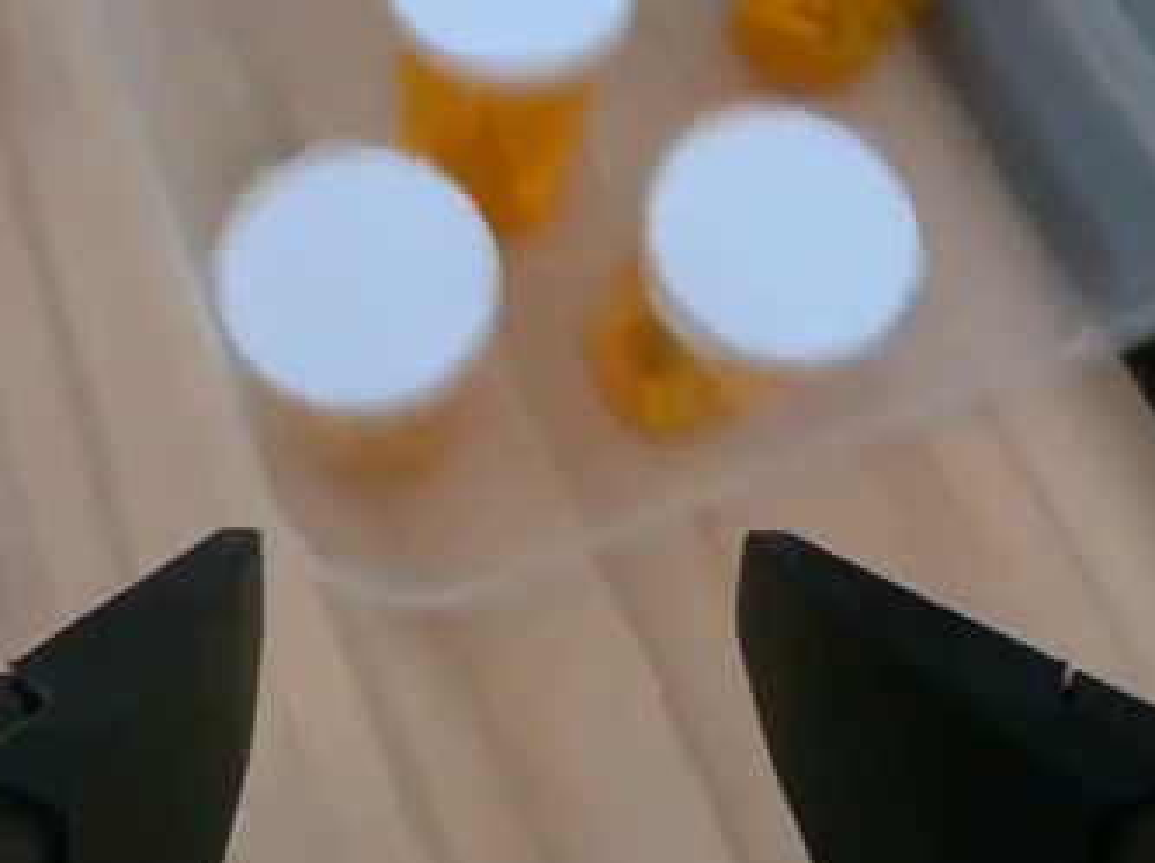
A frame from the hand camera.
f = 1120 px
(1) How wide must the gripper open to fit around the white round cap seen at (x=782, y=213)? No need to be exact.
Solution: 2 inches
